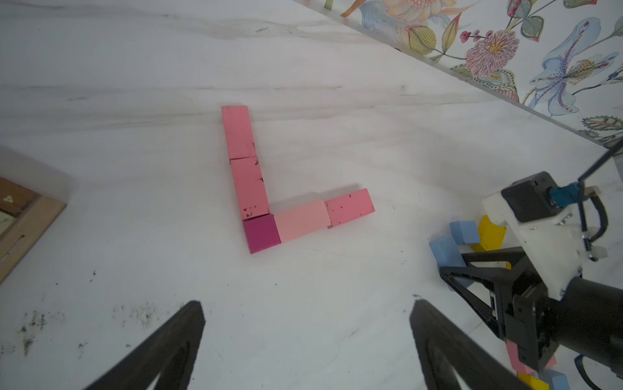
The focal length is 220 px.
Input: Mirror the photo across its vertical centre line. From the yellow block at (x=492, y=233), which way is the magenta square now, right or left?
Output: right
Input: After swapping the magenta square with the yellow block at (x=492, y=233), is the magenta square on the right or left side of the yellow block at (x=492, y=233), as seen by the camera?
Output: right
